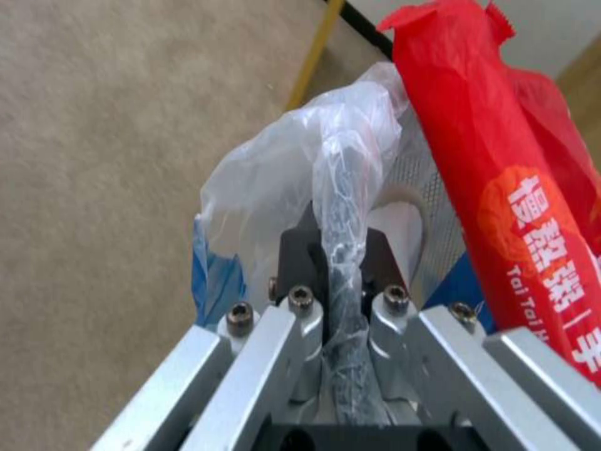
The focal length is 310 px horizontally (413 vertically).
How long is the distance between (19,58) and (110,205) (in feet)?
0.847

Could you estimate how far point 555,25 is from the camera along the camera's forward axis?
1.070m

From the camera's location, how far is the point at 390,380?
93 mm

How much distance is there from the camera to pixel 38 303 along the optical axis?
38.1 centimetres

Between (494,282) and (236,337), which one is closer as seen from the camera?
(236,337)

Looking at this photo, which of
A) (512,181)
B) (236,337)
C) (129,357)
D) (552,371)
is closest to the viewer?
(552,371)

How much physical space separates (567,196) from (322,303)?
0.394 feet

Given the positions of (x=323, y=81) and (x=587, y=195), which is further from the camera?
(x=323, y=81)

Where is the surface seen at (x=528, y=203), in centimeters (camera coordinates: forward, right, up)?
(11.7, 8.7, 0.6)

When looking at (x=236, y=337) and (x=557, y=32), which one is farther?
(x=557, y=32)

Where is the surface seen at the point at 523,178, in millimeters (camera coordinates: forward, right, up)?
(117, 85, 14)

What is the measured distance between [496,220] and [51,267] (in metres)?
0.501

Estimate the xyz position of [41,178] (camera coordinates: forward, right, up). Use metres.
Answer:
(0.444, -0.380, 0.052)

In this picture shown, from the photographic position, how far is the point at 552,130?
5.25 inches

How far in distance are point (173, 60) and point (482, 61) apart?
2.288ft

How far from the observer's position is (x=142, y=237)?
0.476m

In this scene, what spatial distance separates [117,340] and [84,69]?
39.6 cm

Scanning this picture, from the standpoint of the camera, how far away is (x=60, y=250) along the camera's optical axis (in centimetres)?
41.7

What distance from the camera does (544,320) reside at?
12.1cm

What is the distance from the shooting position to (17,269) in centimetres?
38.6

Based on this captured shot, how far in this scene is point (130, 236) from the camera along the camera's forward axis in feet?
1.538

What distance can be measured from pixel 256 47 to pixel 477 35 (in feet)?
2.684

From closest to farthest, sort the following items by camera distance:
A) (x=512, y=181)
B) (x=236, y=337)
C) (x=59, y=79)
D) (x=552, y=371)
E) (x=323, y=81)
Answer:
1. (x=552, y=371)
2. (x=236, y=337)
3. (x=512, y=181)
4. (x=59, y=79)
5. (x=323, y=81)
